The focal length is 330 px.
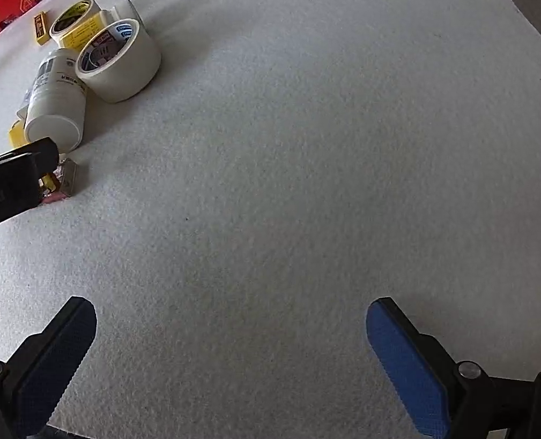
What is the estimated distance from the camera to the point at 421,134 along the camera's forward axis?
0.144m

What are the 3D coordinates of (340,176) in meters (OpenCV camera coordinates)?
(0.032, -0.019, 0.145)

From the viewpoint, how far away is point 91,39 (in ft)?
0.581

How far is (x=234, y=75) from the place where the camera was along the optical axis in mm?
177

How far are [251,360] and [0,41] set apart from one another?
52.3 cm

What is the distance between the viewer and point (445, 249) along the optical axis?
0.125 m

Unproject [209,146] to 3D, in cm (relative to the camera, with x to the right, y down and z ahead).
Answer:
(-3.0, -3.7, 16.3)

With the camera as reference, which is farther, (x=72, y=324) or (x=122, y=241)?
(x=122, y=241)

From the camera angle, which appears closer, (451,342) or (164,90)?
(451,342)

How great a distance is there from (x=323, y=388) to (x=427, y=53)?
0.592ft

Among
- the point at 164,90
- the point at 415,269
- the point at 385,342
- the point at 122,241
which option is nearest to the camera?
the point at 385,342

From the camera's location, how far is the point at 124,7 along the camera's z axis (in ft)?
0.602

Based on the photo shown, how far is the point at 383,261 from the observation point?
0.423 feet

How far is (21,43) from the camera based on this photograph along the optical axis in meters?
0.275

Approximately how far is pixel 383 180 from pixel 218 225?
0.076 meters

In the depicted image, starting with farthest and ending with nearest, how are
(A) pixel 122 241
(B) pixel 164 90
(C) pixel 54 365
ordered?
1. (B) pixel 164 90
2. (A) pixel 122 241
3. (C) pixel 54 365

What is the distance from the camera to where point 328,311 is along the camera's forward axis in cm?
12.6

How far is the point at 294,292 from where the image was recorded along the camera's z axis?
13.1cm

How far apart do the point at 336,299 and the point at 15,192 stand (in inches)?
5.05

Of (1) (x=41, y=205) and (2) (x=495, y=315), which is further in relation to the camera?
(1) (x=41, y=205)

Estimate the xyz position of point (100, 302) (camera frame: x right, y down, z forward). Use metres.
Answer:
(-0.082, 0.042, 0.144)

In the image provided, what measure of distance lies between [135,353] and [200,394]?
0.036 metres

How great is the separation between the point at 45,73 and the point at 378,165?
0.205m
